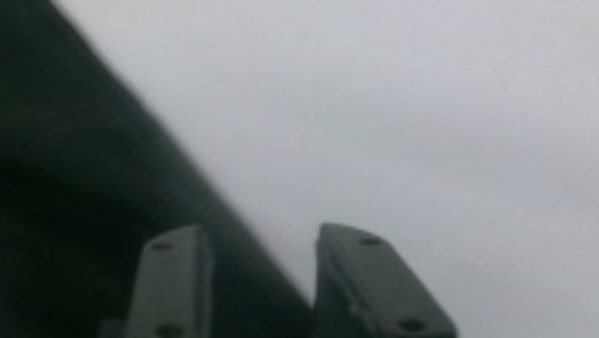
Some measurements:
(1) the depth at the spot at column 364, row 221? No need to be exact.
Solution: approximately 6in
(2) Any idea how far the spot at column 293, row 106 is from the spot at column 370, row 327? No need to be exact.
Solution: approximately 4in
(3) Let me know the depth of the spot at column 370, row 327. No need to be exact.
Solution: approximately 3in
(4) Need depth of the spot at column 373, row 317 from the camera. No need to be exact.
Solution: approximately 3in
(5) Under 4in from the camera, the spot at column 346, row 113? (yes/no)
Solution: no
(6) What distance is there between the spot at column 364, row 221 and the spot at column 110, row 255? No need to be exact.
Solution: approximately 2in
